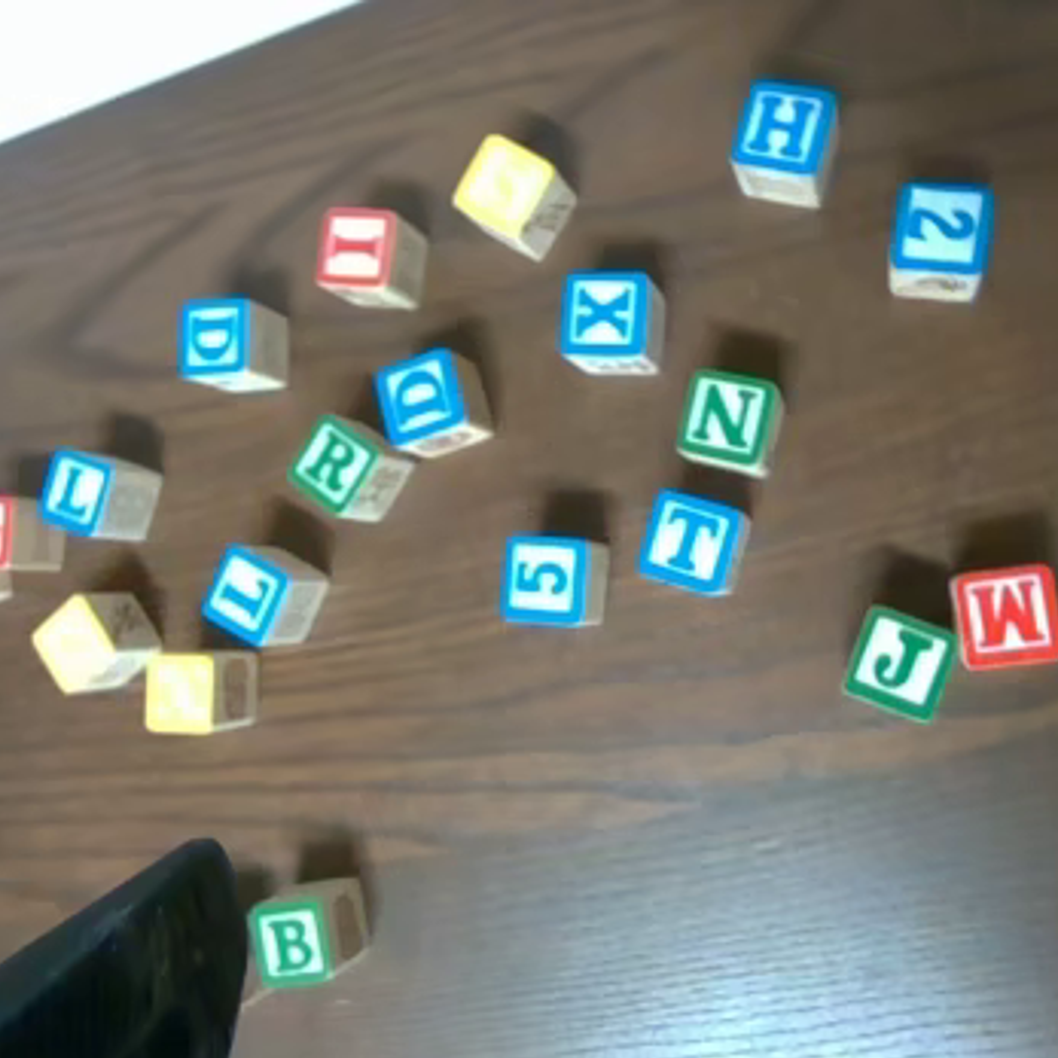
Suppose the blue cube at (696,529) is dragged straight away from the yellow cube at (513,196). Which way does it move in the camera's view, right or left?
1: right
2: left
1
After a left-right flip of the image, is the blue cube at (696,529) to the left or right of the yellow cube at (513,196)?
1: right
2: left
2
